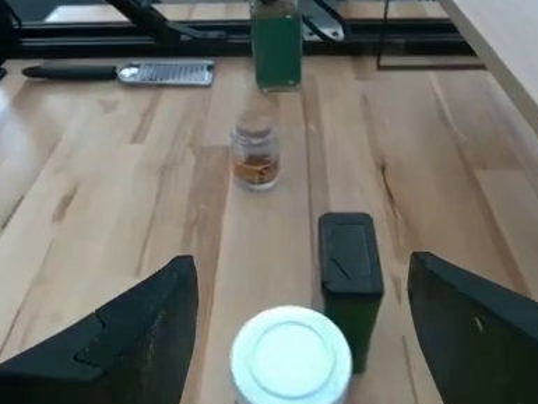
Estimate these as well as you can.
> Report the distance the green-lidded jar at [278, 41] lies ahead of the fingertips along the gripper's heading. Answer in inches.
13 inches
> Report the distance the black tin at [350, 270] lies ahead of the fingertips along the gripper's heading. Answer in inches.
4 inches
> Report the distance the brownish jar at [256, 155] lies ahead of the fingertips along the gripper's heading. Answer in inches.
10 inches
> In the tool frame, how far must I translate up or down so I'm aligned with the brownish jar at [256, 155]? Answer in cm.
down 4 centimeters
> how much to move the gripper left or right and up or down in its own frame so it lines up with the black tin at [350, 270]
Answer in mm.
right 32 millimeters and down 59 millimeters
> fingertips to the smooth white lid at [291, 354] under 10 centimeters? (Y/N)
Y
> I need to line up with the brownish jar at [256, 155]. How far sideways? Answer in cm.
left 2 centimeters
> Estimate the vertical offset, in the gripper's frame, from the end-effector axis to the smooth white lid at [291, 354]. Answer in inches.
down 2 inches
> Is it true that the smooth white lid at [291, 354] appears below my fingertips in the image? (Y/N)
Y
